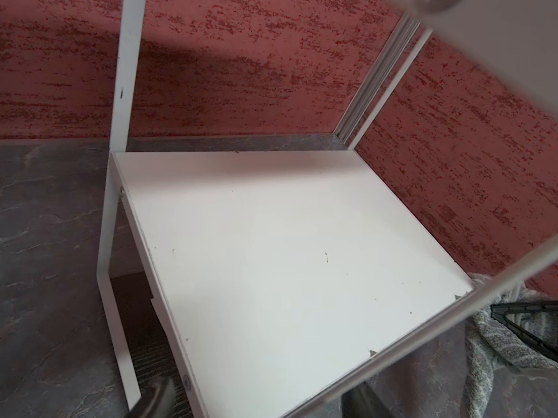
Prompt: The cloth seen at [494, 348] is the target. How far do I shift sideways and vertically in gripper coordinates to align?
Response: right by 24.4cm; down by 17.4cm

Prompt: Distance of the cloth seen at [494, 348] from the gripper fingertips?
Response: 34.4cm

